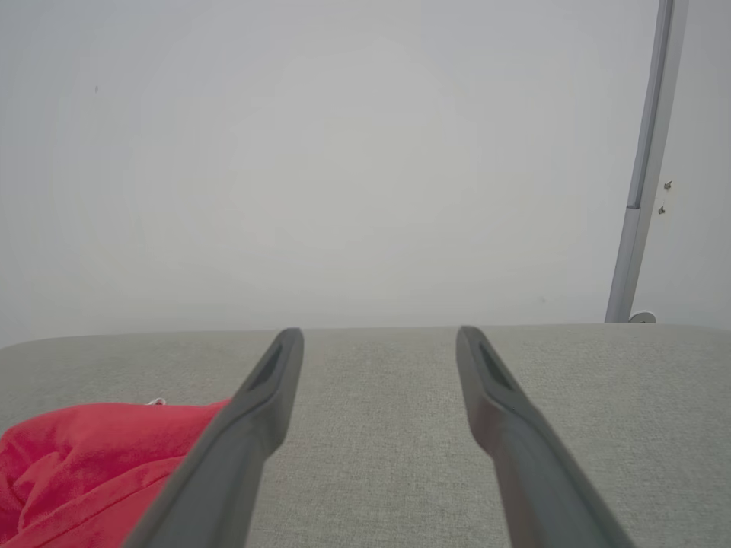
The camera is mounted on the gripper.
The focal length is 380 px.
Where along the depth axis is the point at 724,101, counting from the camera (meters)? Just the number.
0.511

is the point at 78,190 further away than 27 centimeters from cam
yes

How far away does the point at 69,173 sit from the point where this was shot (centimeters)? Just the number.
62.8

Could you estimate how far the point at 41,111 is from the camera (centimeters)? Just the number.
58.4

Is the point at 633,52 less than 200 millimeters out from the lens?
no

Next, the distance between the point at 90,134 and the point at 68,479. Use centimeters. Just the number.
57.3

